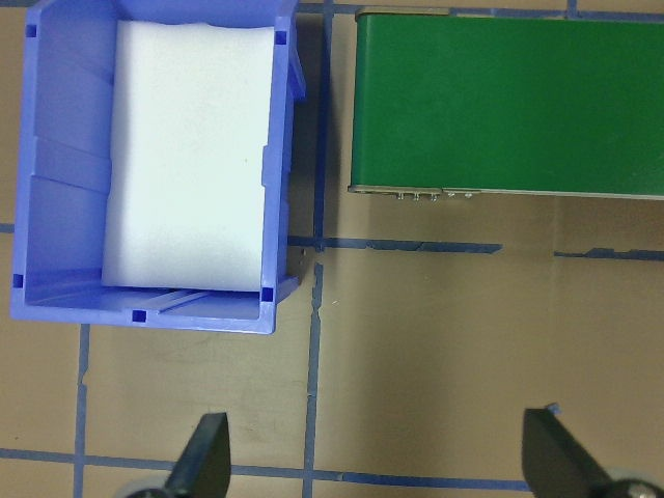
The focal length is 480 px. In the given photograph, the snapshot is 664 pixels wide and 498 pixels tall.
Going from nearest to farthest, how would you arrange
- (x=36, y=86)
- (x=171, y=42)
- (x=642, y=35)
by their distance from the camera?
(x=36, y=86), (x=642, y=35), (x=171, y=42)

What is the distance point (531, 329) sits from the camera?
481mm

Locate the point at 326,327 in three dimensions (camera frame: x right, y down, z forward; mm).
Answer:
(-10, 79, 491)

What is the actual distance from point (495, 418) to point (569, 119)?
0.29 meters

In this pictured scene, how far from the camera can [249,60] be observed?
0.46m

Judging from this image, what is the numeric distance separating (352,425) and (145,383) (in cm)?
21.9

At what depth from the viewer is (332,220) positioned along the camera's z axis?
1.607 feet

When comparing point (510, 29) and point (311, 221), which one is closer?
point (510, 29)

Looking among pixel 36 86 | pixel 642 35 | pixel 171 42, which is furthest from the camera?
pixel 171 42

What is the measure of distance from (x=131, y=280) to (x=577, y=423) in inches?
18.13

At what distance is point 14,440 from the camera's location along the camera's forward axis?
51.0 cm

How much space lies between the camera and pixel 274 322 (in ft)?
1.16

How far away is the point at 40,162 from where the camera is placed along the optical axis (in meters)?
0.37

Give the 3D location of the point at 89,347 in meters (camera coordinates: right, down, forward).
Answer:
(-0.258, 0.102, 0.504)

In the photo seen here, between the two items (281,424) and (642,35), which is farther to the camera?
(281,424)

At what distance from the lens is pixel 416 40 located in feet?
1.36

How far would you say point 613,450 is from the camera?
478mm

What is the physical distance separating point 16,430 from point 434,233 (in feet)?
1.60

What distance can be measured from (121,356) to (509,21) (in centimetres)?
49.2

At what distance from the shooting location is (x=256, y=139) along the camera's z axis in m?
0.46

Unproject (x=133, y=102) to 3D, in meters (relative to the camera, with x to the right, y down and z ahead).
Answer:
(-0.194, -0.141, 0.460)

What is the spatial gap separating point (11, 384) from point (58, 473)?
0.351 feet
